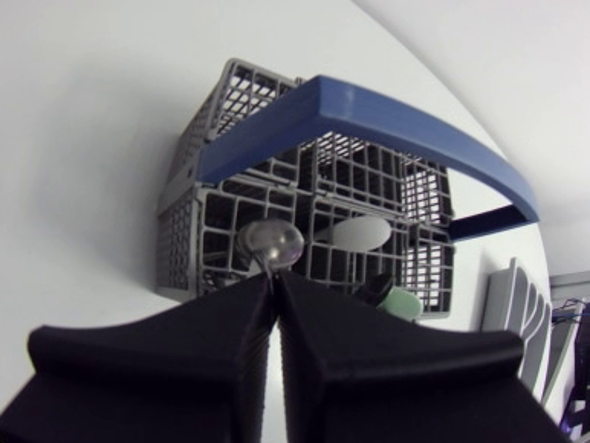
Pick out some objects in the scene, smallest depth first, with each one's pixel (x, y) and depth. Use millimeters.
1. white plastic spoon: [358, 234], 186 mm
2. green utensil: [399, 303], 195 mm
3. gray dishwasher cutlery basket: [318, 153], 216 mm

